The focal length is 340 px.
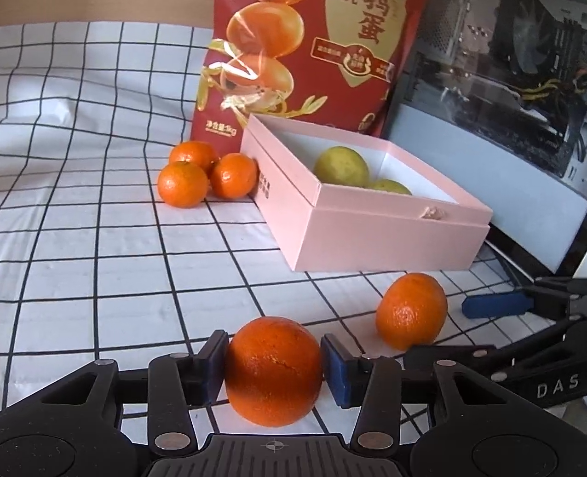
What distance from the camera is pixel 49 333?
138 millimetres

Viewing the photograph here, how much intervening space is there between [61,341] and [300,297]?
146 millimetres

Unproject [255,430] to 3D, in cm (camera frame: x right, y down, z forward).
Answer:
(-1.6, 8.3, 13.1)

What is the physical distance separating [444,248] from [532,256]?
0.119m

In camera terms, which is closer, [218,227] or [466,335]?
[466,335]

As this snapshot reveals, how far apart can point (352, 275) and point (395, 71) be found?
0.308 meters

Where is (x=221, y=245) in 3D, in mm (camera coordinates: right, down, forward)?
(-53, 5, 249)

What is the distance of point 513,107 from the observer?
1.154ft

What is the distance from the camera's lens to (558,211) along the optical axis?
273 mm

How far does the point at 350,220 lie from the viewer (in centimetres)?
23.3

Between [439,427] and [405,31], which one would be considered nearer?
[439,427]

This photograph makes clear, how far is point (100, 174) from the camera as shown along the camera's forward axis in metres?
0.303

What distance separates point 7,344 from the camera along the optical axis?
4.79 inches

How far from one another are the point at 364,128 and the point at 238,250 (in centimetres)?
27.5

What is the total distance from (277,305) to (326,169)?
178 mm

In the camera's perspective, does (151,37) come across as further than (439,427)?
Yes

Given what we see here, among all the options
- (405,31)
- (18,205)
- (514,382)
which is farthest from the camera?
(405,31)

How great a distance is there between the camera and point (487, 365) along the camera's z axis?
0.441 feet

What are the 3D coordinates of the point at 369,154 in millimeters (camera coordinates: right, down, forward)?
(101, -112, 440)

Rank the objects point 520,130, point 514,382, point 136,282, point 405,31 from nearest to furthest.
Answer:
point 514,382 < point 136,282 < point 520,130 < point 405,31

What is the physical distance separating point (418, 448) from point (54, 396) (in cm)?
8.4

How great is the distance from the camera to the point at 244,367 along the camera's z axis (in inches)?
4.47

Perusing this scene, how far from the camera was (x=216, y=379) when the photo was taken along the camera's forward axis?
10.5cm
